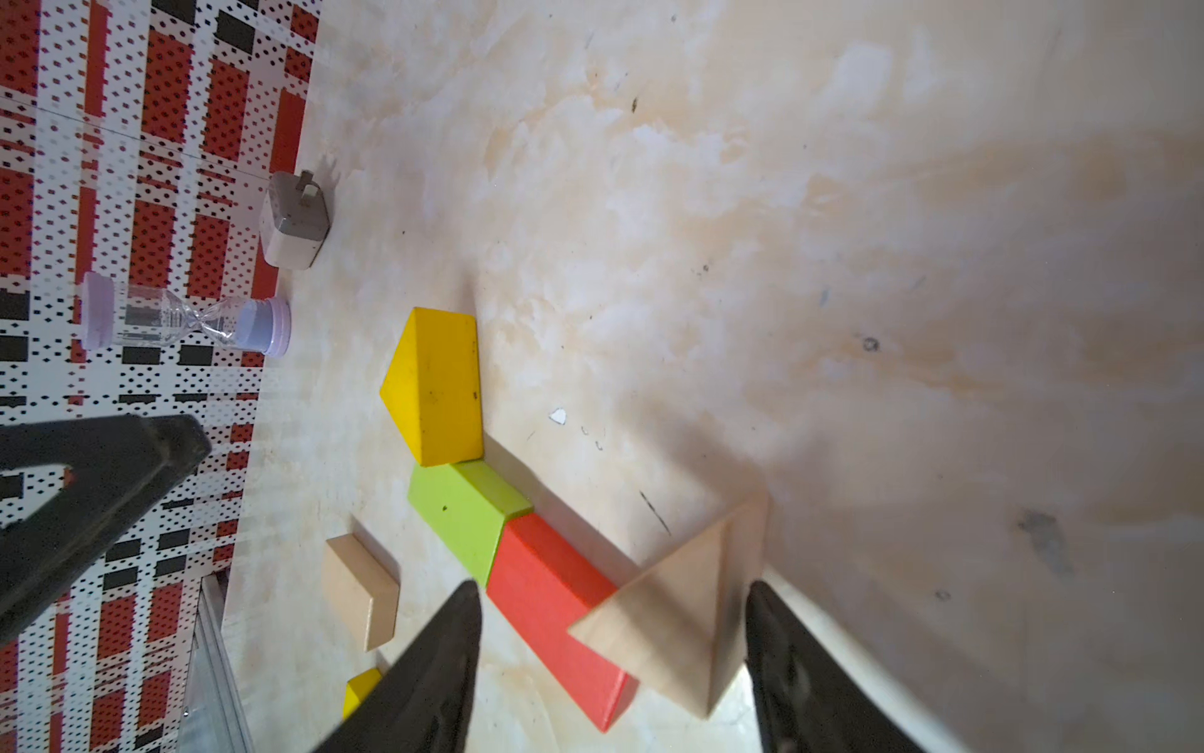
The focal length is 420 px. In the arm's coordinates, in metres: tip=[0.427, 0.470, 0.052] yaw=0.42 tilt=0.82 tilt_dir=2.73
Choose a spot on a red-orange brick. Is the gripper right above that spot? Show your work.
Red-orange brick: at (554, 605)
Where the gripper would land: (623, 601)
Offset right in the picture ≈ -0.038 m
Offset up in the picture ≈ -0.016 m
Picture right, in the arm's axes = (cos(yaw), sin(yaw)) = (cos(0.42), sin(0.42)) = (0.913, 0.408)
Picture up, in the arm's axes = (-sin(yaw), cos(yaw)) = (-0.408, 0.913)
Move = offset right × picture right + offset up × picture up = -0.038 × (0.913, 0.408) + (-0.016) × (-0.408, 0.913) = (-0.028, -0.030) m
Target = tip + move = (0.427, 0.470) + (-0.028, -0.030) = (0.399, 0.440) m
Length of the move = √((-0.028)² + (-0.030)²) = 0.041 m
Lined up (within 0.02 m)? 0.041 ≥ 0.02, so no
